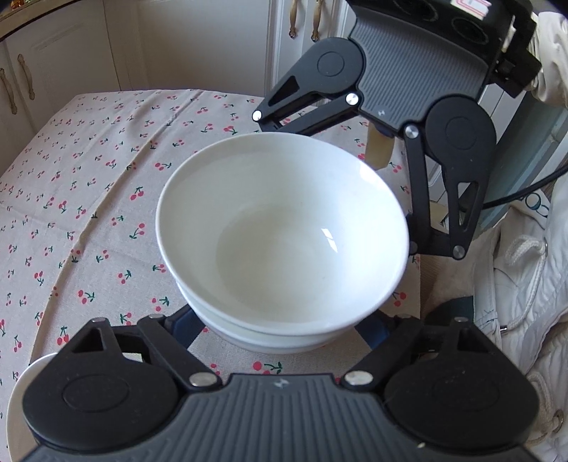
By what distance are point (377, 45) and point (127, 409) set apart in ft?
0.61

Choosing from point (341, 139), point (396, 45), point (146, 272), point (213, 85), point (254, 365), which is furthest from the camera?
point (213, 85)

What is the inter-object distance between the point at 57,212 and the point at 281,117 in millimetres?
250

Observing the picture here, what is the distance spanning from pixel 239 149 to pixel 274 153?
0.067 ft

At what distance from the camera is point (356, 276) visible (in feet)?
0.42

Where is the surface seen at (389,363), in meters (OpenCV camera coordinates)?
(0.031, 0.036, 0.065)

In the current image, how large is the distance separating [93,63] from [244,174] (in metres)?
0.85

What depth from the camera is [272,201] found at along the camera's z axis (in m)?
0.15

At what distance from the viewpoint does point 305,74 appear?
0.14m

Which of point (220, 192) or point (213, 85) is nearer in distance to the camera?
point (220, 192)

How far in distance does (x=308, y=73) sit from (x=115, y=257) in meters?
0.20

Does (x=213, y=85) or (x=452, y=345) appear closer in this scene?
(x=452, y=345)

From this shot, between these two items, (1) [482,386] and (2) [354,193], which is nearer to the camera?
(1) [482,386]

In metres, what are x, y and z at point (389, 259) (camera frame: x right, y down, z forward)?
(0.047, 0.009, 0.107)

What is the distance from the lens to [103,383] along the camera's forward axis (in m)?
0.05

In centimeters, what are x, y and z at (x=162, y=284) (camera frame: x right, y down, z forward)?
(-8.8, 3.4, 18.0)

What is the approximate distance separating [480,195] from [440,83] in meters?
0.06

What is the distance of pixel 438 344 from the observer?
0.09 m

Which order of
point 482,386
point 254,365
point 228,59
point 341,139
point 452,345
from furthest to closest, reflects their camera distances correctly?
1. point 228,59
2. point 341,139
3. point 254,365
4. point 452,345
5. point 482,386

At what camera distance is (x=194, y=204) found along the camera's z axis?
0.12 metres

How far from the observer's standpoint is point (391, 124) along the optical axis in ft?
0.41

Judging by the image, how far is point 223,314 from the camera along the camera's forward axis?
0.265 ft

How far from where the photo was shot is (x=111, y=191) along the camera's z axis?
21.9 cm
